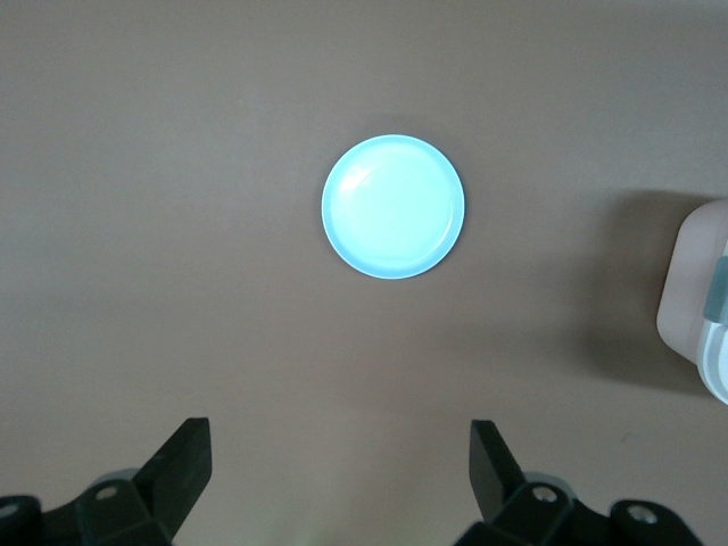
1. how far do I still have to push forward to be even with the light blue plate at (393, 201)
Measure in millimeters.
430 millimeters
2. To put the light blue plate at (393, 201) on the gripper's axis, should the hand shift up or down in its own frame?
up
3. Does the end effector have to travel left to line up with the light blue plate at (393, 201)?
no
